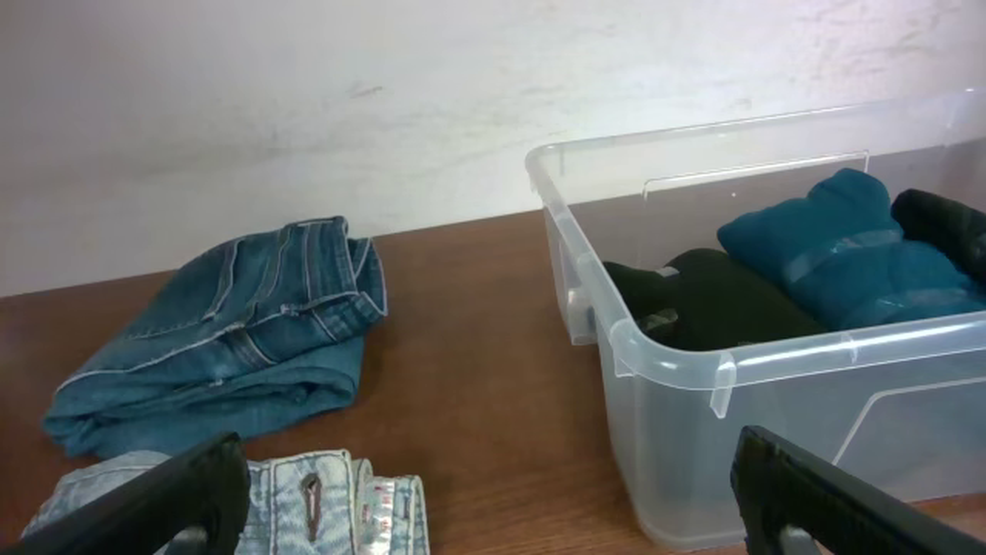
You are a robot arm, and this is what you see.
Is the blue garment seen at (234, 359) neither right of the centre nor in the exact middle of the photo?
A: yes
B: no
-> A: yes
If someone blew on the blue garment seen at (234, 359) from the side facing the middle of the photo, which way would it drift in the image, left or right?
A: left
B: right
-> A: left
